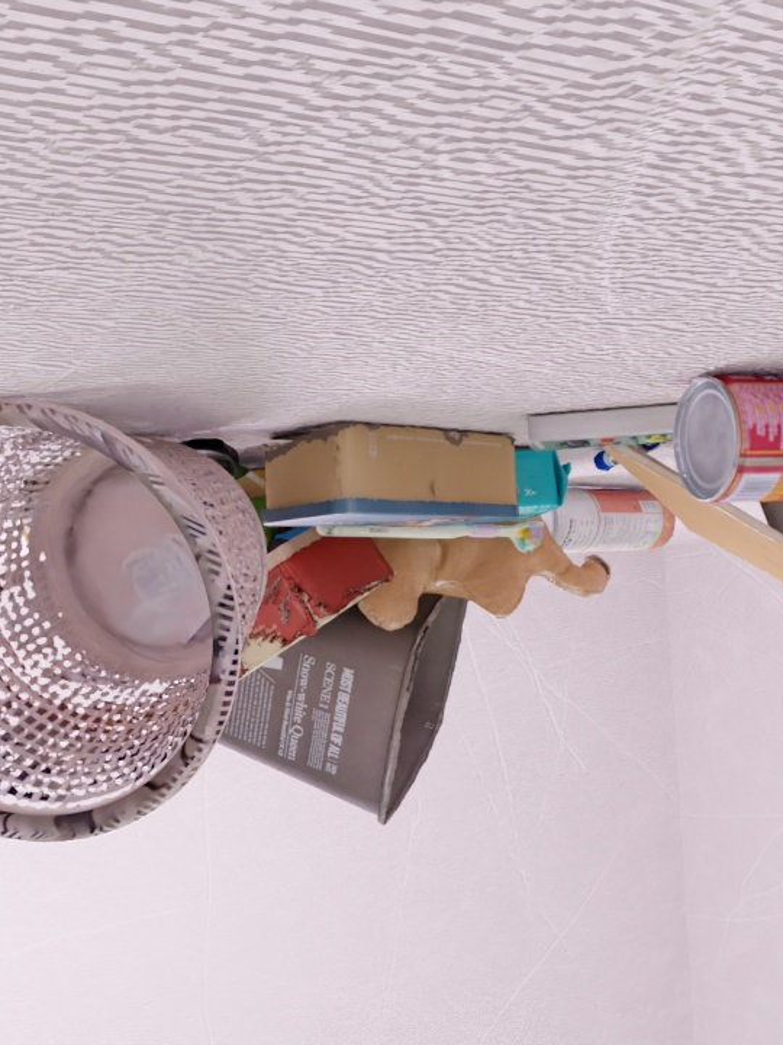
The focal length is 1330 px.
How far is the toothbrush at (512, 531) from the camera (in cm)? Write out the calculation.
Opposite edges: (318, 534), (546, 527)
Real span across the view ≈ 16.6 cm
Span in pixels = √((546 − 318)² + (534 − 527)²) = 228 px
Distance = focal length × real span / span in pixels = 1330 × 16.6 / 228 = 96.8 cm
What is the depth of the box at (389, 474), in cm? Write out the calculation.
Opposite edges: (263, 476), (515, 471)
Real span across the view ≈ 16.3 cm
Span in pixels = √((515 − 263)² + (476 − 471)²) = 252 px
Distance = focal length × real span / span in pixels = 1330 × 16.3 / 252 = 86.0 cm
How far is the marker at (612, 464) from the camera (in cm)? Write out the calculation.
Opposite edges: (593, 456), (660, 446)
Real span across the view ≈ 4.9 cm
Span in pixels = √((660 − 593)² + (456 − 446)²) = 68 px
Distance = focal length × real span / span in pixels = 1330 × 4.9 / 68 = 95.8 cm
